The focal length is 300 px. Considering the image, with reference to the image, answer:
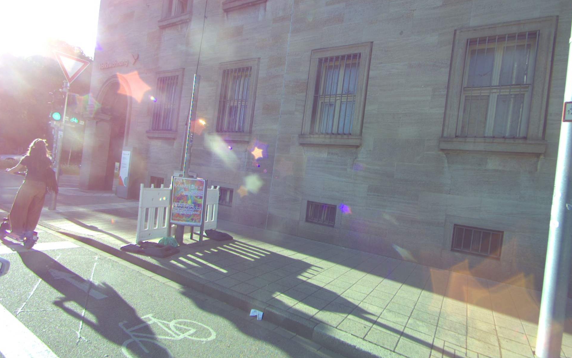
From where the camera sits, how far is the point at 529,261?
17.2 ft

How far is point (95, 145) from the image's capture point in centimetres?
1362

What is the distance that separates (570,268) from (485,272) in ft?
9.53

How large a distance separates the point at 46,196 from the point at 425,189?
7.11 meters

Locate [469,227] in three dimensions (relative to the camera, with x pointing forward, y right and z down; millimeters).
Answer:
(5929, 3716, 933)

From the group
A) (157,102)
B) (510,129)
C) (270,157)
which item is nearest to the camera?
(510,129)

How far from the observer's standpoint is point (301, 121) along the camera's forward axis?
791cm

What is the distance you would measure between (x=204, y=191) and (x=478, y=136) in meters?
5.51

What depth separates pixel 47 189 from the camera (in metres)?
5.04

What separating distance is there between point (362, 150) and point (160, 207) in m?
4.55

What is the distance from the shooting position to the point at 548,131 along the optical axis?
208 inches

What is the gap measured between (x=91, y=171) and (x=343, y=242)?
1232cm

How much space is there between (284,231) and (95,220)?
191 inches

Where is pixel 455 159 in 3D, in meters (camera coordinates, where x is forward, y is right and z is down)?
(6.01, 3.45, -0.39)

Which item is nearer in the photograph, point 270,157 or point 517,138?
point 517,138

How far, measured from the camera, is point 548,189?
522 cm

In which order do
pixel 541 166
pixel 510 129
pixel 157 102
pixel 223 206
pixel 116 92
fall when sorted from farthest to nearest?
pixel 116 92, pixel 157 102, pixel 223 206, pixel 510 129, pixel 541 166

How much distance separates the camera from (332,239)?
7.21m

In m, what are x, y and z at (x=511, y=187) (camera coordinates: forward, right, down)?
(5.48, 4.18, 0.15)

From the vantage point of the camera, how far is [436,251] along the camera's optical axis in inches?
237

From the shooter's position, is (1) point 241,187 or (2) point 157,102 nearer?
(1) point 241,187

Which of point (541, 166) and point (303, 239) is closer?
point (541, 166)

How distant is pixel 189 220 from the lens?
224 inches
